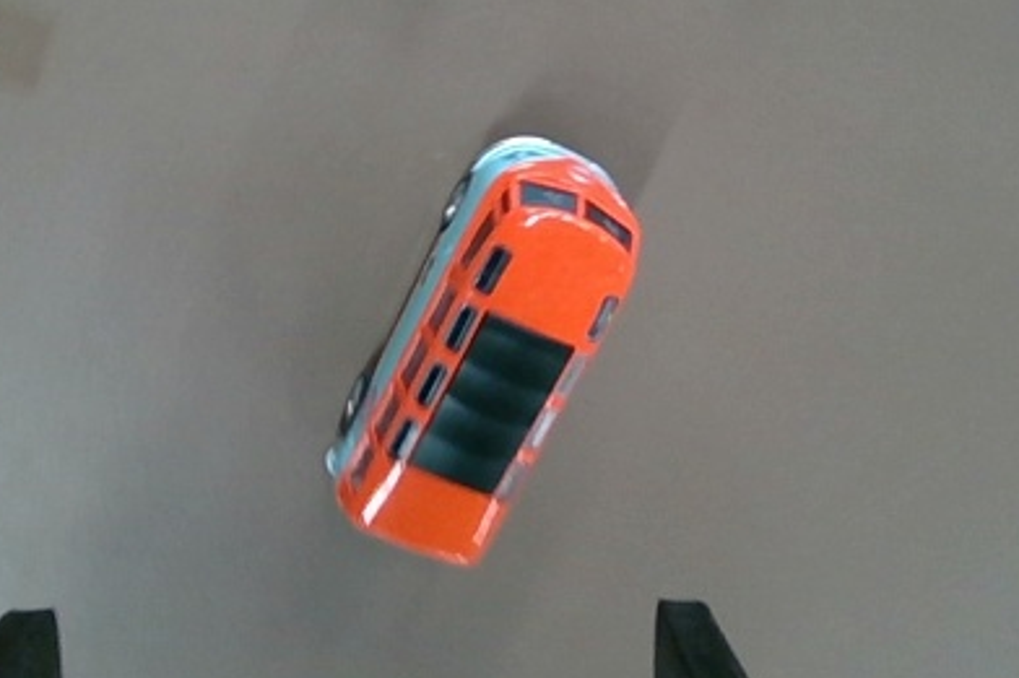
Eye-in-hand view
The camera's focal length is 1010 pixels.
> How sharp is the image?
Slightly soft and grainy
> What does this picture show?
A toy van lies on a plain grey-brown surface, with the dark tips of a gripper at the bottom edge.
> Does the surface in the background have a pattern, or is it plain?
Mostly plain
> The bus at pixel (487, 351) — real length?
The overall length of the bus at pixel (487, 351) works out to 123 mm.
